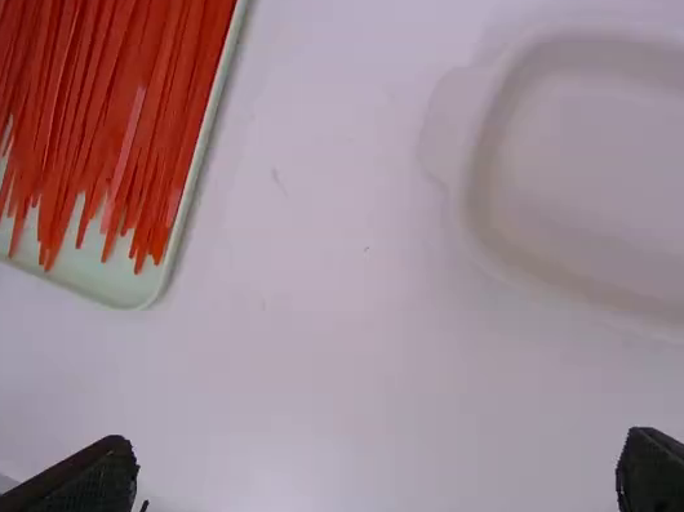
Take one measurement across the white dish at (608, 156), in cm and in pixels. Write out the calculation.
True span ≈ 14.3 cm
Opposite edges: (586, 301), (650, 30)
Span in pixels = sqrt((650 - 586)^2 + (301 - 30)^2) = 278 px
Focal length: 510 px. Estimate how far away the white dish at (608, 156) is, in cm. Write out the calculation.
Depth = focal length * true span / span in pixels = 510 * 14.3 / 278 = 26.2 cm
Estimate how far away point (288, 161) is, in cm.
32.4
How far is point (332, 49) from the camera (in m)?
0.312
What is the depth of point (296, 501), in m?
0.344
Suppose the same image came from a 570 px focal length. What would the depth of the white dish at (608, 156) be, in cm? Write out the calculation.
Depth = focal length * true span / span in pixels = 570 * 14.3 / 278 = 29.3 cm
